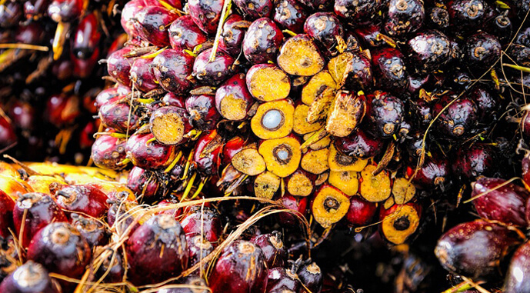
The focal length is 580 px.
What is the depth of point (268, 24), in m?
0.339
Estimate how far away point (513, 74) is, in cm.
35.4
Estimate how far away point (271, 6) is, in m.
0.350
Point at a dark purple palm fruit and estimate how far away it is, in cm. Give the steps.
Pixel: (475, 248)
Edge pixels: (436, 256), (519, 240)
Size in the image = √((519 - 436)² + (256 - 240)²) = 85 px
Physical size ≈ 4.0 cm
Distance = focal length × physical size / size in the image = 580 × 4.0 / 85 = 27.3 cm
